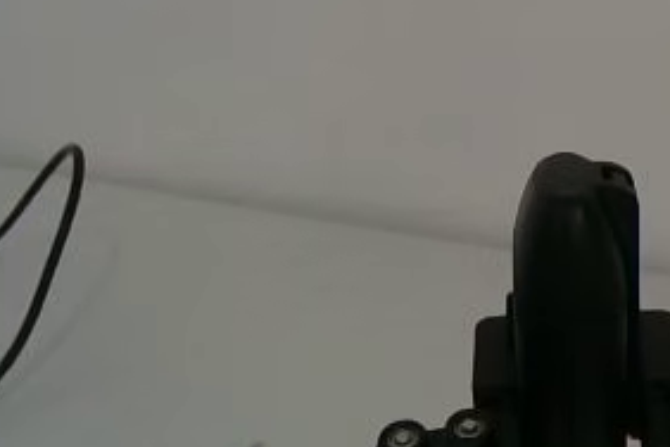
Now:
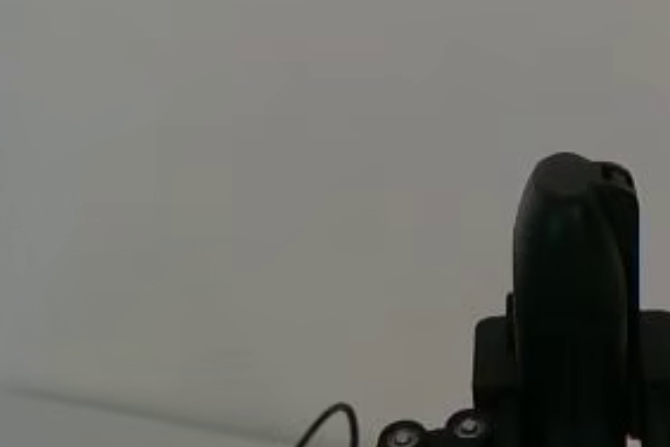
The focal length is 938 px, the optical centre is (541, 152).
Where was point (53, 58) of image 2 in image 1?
out of view
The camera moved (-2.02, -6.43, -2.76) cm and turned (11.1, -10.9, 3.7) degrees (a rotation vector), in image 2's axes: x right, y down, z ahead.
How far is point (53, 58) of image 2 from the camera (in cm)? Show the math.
Match in image 1: out of view, so can't triangulate
Depth by eye: about 67.9 cm
